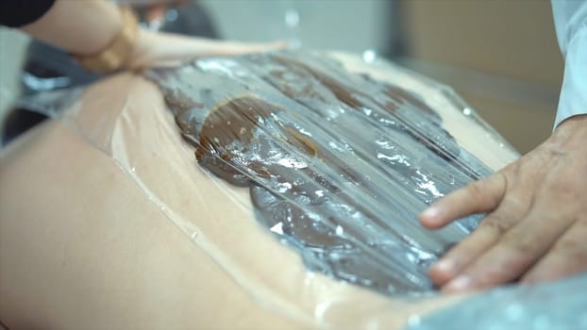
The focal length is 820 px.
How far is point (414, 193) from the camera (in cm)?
58.8
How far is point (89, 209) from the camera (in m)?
0.622
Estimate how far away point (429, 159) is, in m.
0.621
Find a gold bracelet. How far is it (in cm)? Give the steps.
Location: (114, 47)
Edge pixels: (93, 71), (137, 19)
Size in pixels = sqrt((137 - 93)^2 + (71 - 19)^2) = 68 px
Actual size: about 6.5 cm
Distance = focal length * actual size / size in pixels = 820 * 6.5 / 68 = 78.4 cm
